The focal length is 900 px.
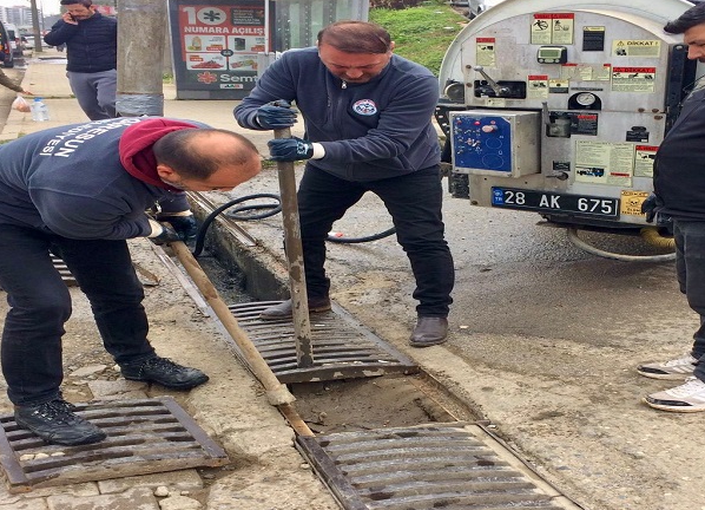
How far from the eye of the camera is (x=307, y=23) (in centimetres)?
1547

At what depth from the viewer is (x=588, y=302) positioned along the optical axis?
5.06m

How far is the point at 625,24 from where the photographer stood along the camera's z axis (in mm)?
4448

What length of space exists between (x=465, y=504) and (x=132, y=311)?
172 centimetres

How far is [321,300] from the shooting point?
16.2 feet

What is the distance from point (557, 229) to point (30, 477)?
15.5 feet

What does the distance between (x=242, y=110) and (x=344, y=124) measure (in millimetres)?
477

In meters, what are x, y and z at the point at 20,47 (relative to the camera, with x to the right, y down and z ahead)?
(-12.32, -7.68, 34.82)

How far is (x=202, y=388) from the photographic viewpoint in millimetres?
3917

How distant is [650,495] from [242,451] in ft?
4.76

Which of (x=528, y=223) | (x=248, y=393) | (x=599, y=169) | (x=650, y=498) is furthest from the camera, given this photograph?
(x=528, y=223)

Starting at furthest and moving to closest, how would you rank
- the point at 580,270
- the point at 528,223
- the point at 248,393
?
1. the point at 528,223
2. the point at 580,270
3. the point at 248,393

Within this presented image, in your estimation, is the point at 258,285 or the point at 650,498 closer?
the point at 650,498

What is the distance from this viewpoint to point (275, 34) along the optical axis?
52.3ft

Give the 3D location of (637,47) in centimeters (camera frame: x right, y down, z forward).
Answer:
(141, -103, 444)

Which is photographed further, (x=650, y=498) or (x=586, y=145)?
(x=586, y=145)

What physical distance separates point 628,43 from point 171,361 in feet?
8.84

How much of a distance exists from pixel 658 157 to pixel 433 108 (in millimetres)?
1129

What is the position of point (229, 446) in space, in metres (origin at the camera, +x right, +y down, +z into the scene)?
(-0.46, 0.71, 3.36)

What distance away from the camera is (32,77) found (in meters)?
25.2

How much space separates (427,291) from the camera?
15.0 feet

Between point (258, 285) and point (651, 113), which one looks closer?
point (651, 113)

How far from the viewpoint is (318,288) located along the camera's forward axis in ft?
16.1
